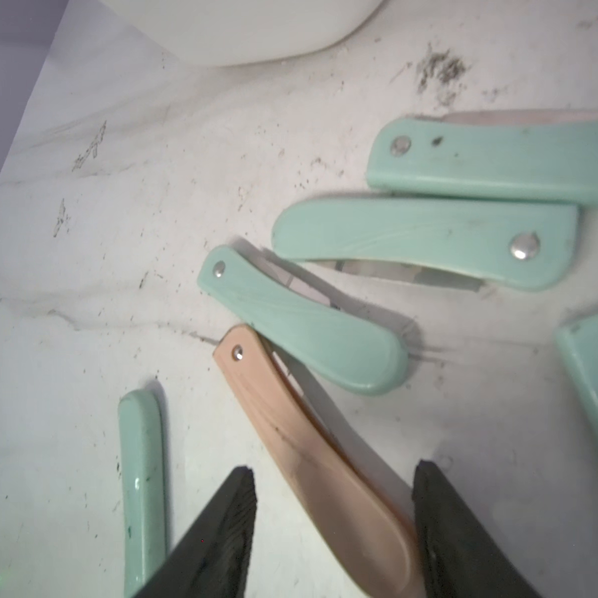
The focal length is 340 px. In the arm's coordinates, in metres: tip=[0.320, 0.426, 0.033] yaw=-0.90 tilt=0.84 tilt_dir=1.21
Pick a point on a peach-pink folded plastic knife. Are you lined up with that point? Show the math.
Peach-pink folded plastic knife: at (311, 450)
Where the gripper would land if lowered vertically: (342, 480)
Gap right in the image ≈ -0.011 m
Gap up in the image ≈ 0.007 m
Image right, in the arm's axes = (cos(yaw), sin(yaw)) = (cos(-0.90), sin(-0.90)) = (0.622, -0.783)
Image up, in the arm's axes = (-sin(yaw), cos(yaw)) = (0.783, 0.622)
Move = gap right * image right + gap up * image up = -0.011 * (0.622, -0.783) + 0.007 * (0.783, 0.622) = (-0.001, 0.013) m
Goal = tip + move = (0.320, 0.426) + (-0.001, 0.013) = (0.319, 0.439) m
Length of the move = sqrt((-0.001)^2 + 0.013^2) = 0.013 m
Lined up (within 0.02 m)? 0.013 < 0.02, so yes
